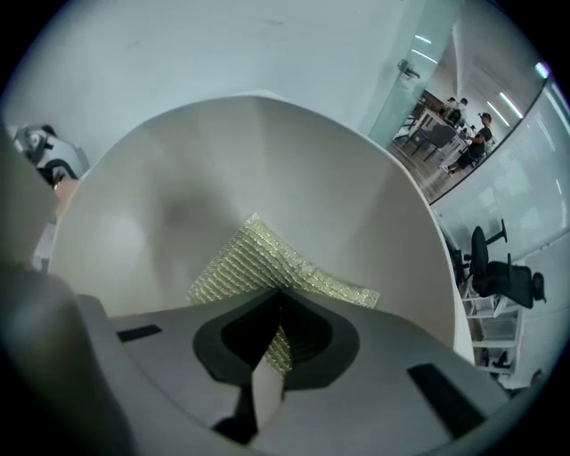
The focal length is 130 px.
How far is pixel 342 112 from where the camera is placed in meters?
0.635

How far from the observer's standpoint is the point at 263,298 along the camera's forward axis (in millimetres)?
89

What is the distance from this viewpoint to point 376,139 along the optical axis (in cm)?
88.5

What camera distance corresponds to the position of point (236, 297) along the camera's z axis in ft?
0.280

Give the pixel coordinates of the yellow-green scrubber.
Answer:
(266, 259)

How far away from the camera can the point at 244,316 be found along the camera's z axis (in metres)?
0.066

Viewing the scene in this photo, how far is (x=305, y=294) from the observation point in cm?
9.3

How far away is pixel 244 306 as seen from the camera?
74mm

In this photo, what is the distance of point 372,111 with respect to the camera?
69.2cm
